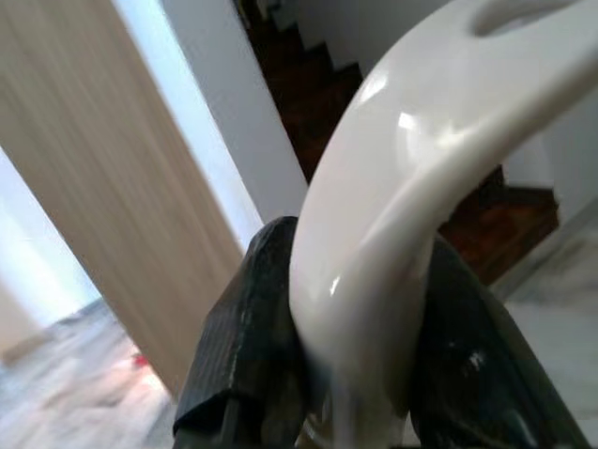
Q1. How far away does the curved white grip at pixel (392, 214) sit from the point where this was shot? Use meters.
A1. Maybe 0.08 meters.

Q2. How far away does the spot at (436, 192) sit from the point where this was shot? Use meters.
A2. Maybe 0.08 meters.

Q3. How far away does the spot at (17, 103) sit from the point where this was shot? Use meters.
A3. Maybe 0.98 meters.

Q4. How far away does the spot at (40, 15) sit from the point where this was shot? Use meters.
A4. Maybe 0.96 meters.

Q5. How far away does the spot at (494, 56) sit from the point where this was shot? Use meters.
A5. Maybe 0.07 meters.

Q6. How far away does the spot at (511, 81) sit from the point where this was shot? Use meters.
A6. Maybe 0.07 meters.

